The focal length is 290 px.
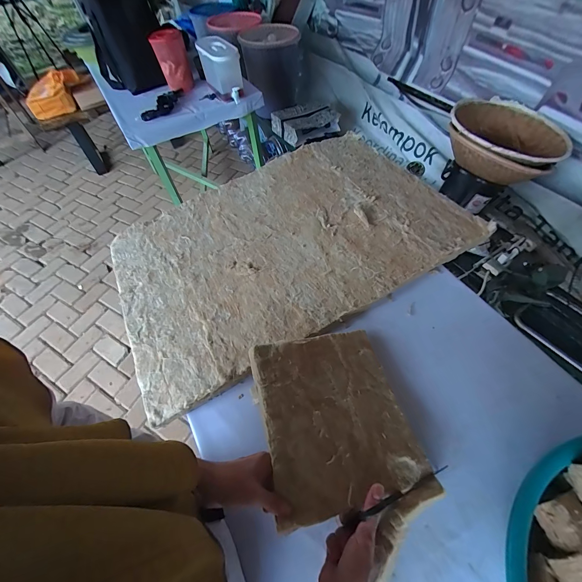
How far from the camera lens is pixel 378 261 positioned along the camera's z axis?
63.2 cm

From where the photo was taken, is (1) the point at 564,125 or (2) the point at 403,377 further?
(1) the point at 564,125

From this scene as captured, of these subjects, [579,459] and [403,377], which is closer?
[579,459]

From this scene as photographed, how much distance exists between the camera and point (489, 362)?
1.730 feet

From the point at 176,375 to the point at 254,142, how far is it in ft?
6.849

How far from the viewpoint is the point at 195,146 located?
2.409 metres

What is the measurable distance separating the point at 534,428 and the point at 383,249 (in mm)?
402

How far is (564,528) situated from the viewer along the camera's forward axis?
1.025 ft

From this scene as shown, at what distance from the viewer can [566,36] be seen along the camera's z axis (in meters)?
1.038

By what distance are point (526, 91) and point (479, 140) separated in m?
0.380

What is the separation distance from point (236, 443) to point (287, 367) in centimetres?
16.6

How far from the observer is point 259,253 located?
2.228ft

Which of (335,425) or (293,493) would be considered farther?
(335,425)

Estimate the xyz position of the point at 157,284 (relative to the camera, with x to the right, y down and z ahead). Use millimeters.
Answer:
(-298, -15, 656)

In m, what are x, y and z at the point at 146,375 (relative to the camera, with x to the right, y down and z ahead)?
(-0.269, 0.158, 0.548)

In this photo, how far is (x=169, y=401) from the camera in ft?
1.704

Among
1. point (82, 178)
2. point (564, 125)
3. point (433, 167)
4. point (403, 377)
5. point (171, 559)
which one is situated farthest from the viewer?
point (82, 178)

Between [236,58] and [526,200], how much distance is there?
52.49 inches

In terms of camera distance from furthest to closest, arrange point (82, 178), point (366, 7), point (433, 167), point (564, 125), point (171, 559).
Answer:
point (82, 178)
point (366, 7)
point (433, 167)
point (564, 125)
point (171, 559)

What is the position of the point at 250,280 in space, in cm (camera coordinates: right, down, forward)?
(-8.8, -2.4, 63.8)

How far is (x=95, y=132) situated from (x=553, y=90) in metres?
2.772

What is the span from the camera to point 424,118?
65.17 inches

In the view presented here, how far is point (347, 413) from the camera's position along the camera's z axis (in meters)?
0.449
